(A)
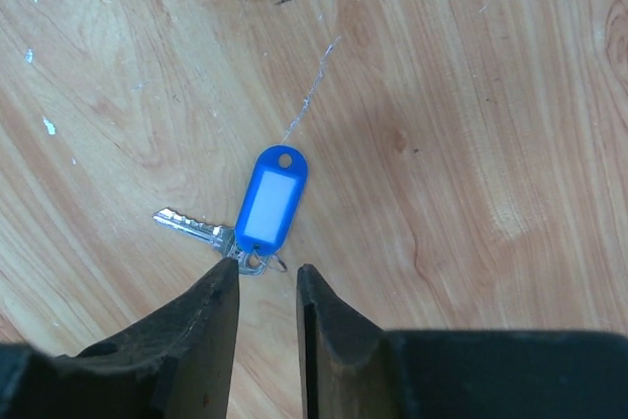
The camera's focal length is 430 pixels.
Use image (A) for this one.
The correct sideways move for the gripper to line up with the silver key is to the left.
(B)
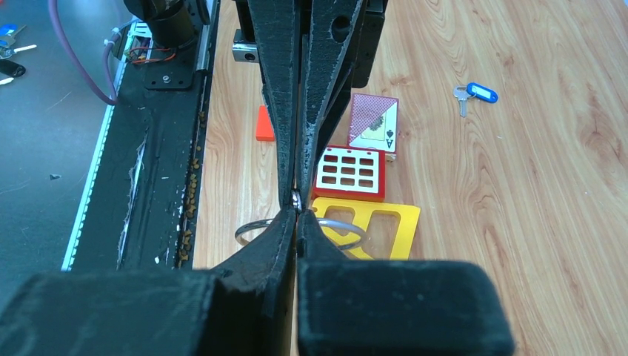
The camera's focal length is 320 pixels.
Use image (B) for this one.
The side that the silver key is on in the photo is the right.
